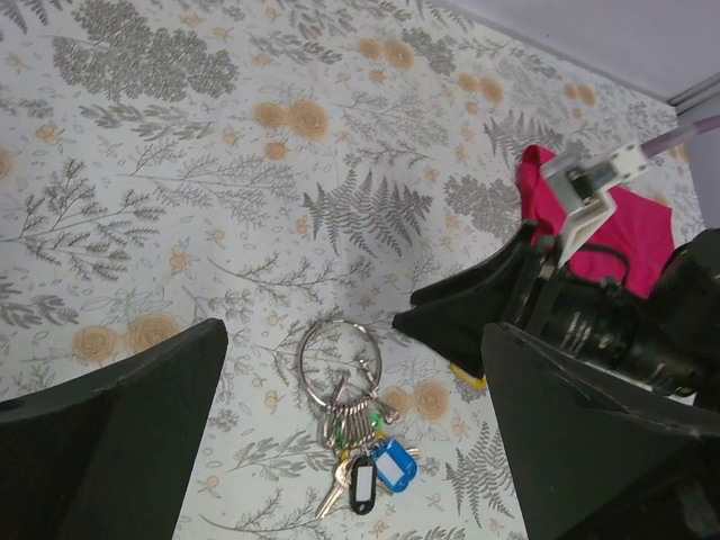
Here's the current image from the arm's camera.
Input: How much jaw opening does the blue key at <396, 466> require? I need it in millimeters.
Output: 44
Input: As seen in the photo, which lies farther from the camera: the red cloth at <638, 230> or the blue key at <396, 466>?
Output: red cloth
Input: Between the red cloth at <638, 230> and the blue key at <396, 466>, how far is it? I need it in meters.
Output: 0.501
